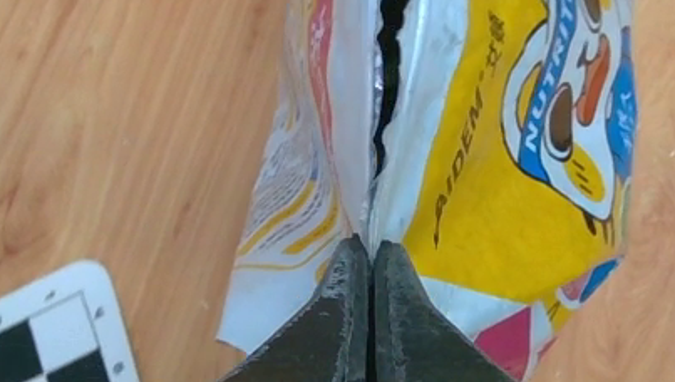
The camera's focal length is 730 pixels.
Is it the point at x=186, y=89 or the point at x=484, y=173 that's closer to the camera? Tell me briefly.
The point at x=484, y=173, by the look of it.
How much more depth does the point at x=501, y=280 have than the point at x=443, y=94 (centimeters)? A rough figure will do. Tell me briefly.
Around 3 centimeters, I think.
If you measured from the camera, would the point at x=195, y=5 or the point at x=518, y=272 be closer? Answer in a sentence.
The nearer one is the point at x=518, y=272.
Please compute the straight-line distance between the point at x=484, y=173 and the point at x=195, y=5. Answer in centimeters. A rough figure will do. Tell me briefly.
About 37 centimeters apart.
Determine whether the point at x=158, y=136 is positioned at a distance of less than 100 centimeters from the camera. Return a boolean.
true
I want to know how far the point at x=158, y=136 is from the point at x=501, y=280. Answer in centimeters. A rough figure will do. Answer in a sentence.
They're about 34 centimeters apart.
